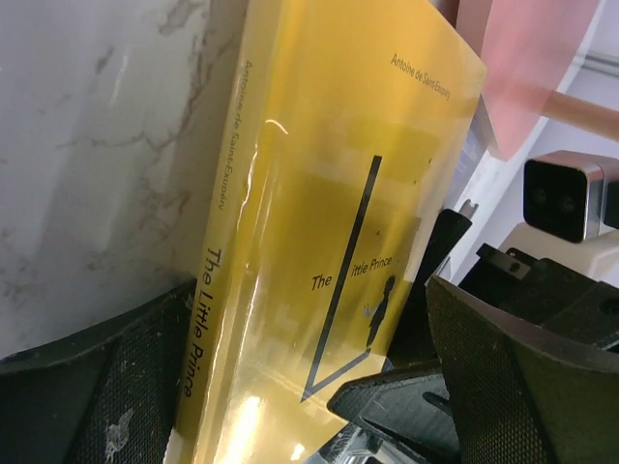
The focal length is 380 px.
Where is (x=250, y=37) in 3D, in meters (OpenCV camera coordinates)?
(-0.015, -0.046, 0.088)

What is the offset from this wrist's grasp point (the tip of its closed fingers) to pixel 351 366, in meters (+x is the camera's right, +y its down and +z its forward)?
(0.021, 0.051, 0.049)

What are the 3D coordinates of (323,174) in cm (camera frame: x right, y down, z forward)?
(0.3, -1.8, 11.9)

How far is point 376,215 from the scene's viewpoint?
6.13 inches

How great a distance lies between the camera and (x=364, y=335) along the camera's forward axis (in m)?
0.196

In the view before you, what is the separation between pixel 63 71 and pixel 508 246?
9.04 inches

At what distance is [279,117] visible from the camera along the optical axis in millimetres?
95

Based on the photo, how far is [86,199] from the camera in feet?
0.319

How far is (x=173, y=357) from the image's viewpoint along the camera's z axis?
0.389ft

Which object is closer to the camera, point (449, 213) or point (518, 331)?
point (518, 331)

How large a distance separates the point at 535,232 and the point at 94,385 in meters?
0.224

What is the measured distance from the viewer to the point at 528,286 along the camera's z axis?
18.7 centimetres

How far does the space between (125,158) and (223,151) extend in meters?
0.027

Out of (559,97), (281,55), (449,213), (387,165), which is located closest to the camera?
(281,55)

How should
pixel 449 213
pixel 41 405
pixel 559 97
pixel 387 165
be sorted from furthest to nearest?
pixel 559 97 → pixel 449 213 → pixel 387 165 → pixel 41 405

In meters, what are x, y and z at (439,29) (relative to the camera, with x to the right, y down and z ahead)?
(0.046, -0.076, 0.140)

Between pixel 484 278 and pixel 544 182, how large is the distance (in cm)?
6.4

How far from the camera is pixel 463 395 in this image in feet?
0.356

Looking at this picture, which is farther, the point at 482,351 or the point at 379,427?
the point at 379,427

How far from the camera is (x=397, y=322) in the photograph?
0.764ft

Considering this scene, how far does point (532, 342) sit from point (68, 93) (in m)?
0.115

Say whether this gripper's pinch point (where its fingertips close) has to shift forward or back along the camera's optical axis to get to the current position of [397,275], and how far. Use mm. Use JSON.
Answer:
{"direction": "forward", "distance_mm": 53}

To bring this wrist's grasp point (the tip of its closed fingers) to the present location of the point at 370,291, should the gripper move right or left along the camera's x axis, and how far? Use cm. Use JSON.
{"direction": "right", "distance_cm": 2.8}

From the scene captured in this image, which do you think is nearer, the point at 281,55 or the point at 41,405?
the point at 41,405

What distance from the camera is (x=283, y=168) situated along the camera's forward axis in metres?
0.103

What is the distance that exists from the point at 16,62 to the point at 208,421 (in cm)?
10.5

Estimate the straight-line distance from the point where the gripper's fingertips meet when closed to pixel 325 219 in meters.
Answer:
0.032
